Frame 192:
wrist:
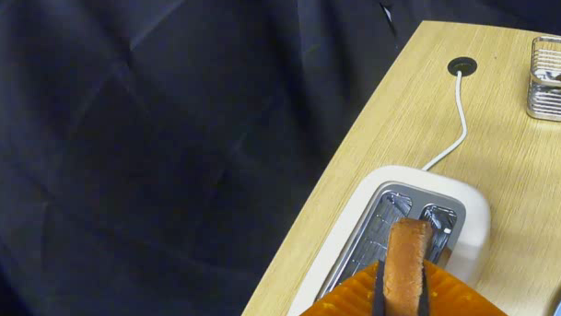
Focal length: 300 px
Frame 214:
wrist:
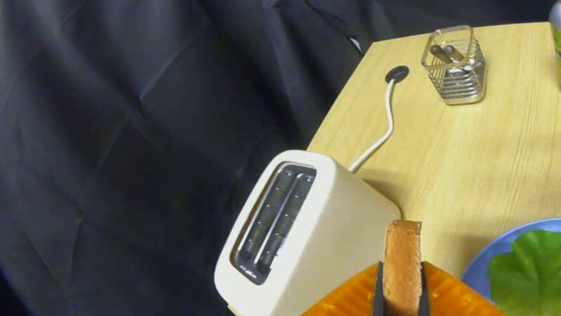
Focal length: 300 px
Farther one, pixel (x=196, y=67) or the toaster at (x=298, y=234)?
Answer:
Pixel (x=196, y=67)
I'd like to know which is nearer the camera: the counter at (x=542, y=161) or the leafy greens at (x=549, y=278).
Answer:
The leafy greens
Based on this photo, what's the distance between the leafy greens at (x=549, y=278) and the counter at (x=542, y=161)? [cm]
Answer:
Around 17.6 cm
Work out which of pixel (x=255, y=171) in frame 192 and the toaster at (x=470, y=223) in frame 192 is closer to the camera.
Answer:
The toaster at (x=470, y=223) in frame 192
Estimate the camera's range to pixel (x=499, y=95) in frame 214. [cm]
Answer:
Around 35.9 cm
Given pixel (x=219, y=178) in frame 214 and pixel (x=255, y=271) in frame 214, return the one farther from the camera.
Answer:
Pixel (x=219, y=178) in frame 214
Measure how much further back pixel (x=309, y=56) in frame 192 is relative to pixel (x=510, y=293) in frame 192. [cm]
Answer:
Around 58.5 cm
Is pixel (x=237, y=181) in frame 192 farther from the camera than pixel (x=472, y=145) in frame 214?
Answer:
Yes
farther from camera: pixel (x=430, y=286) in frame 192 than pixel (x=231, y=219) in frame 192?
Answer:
No
